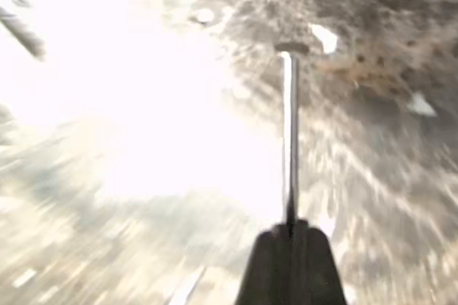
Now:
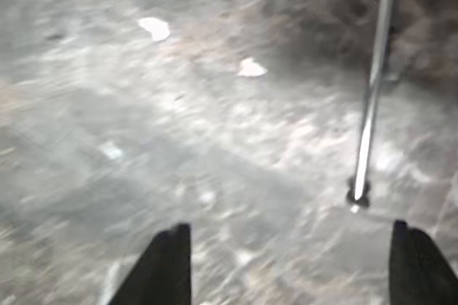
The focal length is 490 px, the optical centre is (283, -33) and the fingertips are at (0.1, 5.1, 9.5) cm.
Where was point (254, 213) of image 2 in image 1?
[372, 249]
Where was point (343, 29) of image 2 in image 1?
out of view
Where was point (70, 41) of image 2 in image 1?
[217, 29]
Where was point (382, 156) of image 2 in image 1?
out of view
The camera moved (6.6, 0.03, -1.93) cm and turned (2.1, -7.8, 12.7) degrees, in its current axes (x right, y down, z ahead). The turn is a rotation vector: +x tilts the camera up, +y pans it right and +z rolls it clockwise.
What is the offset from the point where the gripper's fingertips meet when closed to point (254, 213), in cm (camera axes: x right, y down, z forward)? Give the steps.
Match in image 1: (372, 249)
Lens distortion: small
Corrected for the turn = (372, 249) rotated by (-2.1, 7.8, -12.7) degrees = (512, 250)
Shift in x = 512 - 254 = 258 px
Pixels from centre = 512 - 283 = 229 px
Depth = (focal length * move right - pixels from centre * move ahead) / shift = (490 * 6.6 - 229 * (-1.93)) / 258 = (3234 - (-441.97)) / 258 = 3675.97 / 258 = 14.2 cm
Right of the camera: about -0.8 cm
Down from the camera: about 6.6 cm
Offset = (right, down, depth) - fingertips = (-0.8, 6.6, 14.2) - (0.1, 5.1, 9.5) = (-0.9, 1.5, 4.7) cm
Would the fingertips close on that exact spot? no
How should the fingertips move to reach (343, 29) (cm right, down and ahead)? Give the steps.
Match in image 1: out of view, so can't triangulate
Depth by eye: about 12.9 cm
Right of the camera = (x - centre x) * depth / focal length = (343 - 283) * 12.9 / 490 = 1.6 cm
Down from the camera = (y - centre y) * depth / focal length = (29 - (-33)) * 12.9 / 490 = 1.6 cm
Offset = (right, down, depth) - fingertips = (1.6, 1.6, 12.9) - (0.1, 5.1, 9.5) = (1.5, -3.5, 3.4) cm
Would the fingertips close on that exact spot? no
